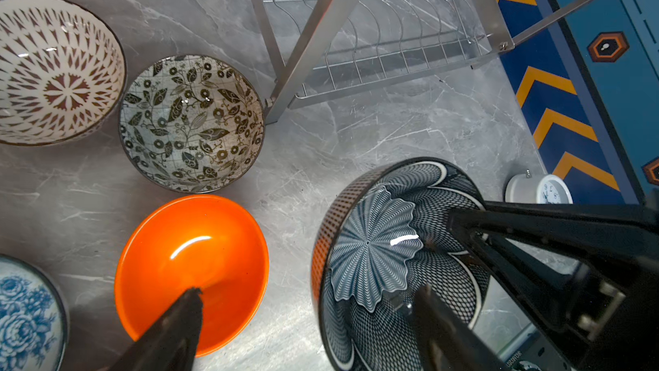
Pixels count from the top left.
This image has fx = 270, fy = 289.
Q: How far to go forward till I'm level with the small white clock at <540, 189>? In centimeters, please. Answer in a sentence.
A: Moving straight along its axis, the tool tip reaches the level of the small white clock at <540, 189> after 26.1 cm.
Q: Estimate depth: the orange bowl at <191, 266>. In centimeters, please. Answer in a sentence.
A: As far as I can tell, the orange bowl at <191, 266> is 24.7 cm from the camera.
Q: How far do I need to slide sideways to line up with the small white clock at <540, 189>? In centimeters, please. Answer in a sentence.
A: The lateral offset of the small white clock at <540, 189> from the gripper fingertips is 33.1 cm to the right.
Q: is the gripper right of the orange bowl at <191, 266>
Yes or no?
A: yes
